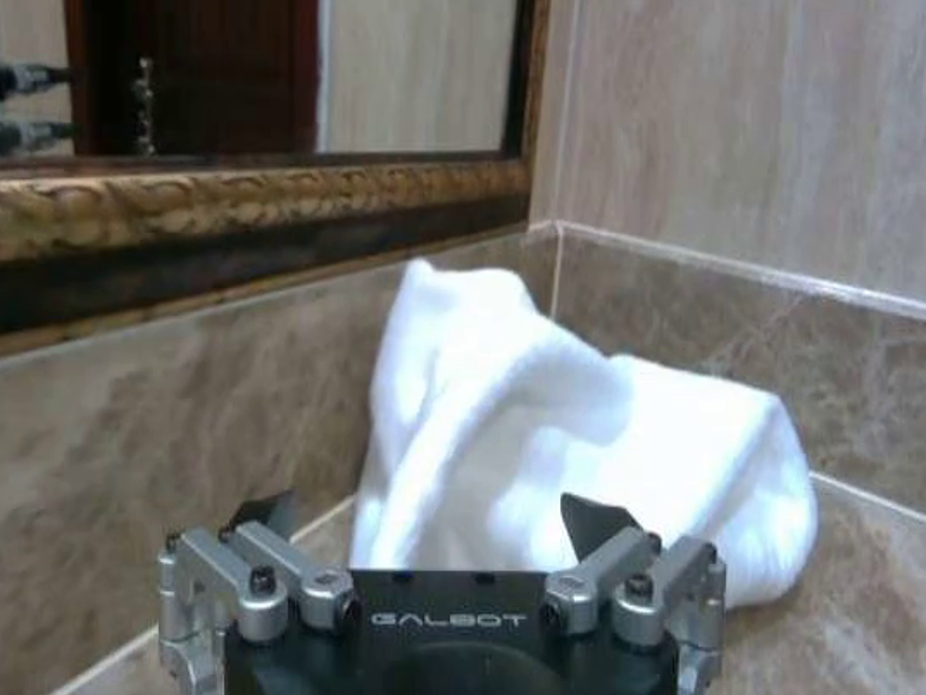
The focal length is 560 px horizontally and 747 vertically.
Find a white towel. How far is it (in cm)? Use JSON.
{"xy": [500, 414], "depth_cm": 26.8}
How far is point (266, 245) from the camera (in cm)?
28.9
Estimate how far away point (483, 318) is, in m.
0.321
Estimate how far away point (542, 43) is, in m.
0.486
